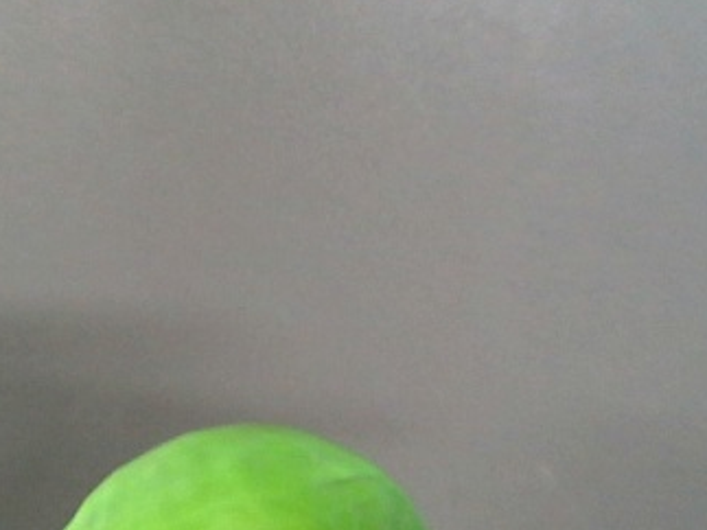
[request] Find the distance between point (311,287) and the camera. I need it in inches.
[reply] Somewhere near 14.6 inches.
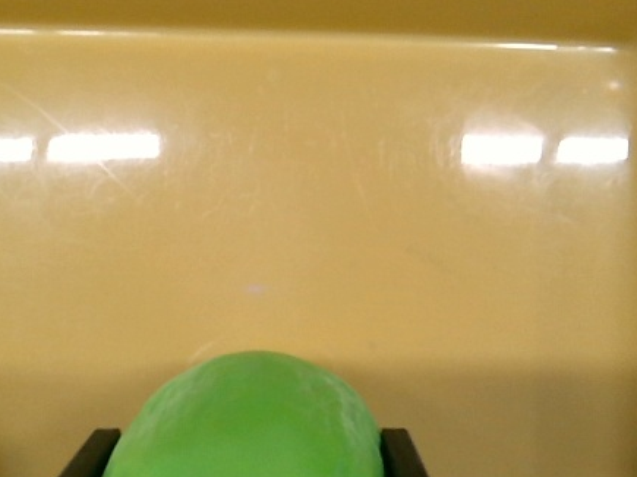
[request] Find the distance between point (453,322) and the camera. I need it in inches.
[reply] Somewhere near 7.6 inches.
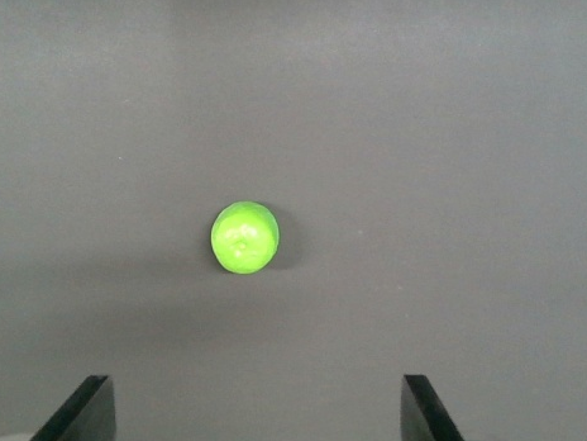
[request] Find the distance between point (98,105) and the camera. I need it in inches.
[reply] Somewhere near 21.3 inches.
